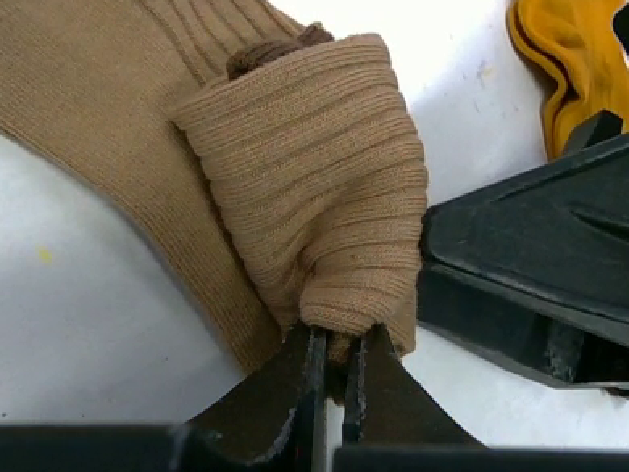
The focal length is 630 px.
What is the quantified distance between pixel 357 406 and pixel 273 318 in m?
0.071

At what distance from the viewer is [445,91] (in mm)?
232

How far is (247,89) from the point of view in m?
0.140

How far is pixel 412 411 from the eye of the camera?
0.084 meters

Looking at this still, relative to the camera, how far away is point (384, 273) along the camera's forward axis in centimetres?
12.9

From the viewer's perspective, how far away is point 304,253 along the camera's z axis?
142mm

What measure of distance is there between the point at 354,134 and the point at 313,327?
1.75 inches

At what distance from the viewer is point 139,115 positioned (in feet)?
0.478

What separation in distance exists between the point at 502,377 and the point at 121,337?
0.443 ft

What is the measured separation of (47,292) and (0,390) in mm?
21

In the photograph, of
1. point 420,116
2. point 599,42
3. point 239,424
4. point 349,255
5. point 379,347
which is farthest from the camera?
point 599,42

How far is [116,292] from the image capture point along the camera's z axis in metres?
0.142

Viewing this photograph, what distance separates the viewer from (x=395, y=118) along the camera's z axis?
14.4 centimetres

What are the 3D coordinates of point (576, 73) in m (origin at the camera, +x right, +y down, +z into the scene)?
(0.111, -0.069, 0.258)

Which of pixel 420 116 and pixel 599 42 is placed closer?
pixel 420 116

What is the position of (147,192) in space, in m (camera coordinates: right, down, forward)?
(-0.036, -0.010, 0.143)

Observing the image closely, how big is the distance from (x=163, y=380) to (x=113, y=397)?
11 millimetres

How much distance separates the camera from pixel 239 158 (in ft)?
0.461

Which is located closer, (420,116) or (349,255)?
(349,255)

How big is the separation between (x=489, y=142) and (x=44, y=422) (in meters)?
0.181

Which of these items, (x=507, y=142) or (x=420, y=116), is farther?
(x=507, y=142)

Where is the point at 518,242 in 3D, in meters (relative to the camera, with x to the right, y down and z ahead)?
(0.044, 0.001, 0.134)

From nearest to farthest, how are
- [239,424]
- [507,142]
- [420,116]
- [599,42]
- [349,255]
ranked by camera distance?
[239,424]
[349,255]
[420,116]
[507,142]
[599,42]
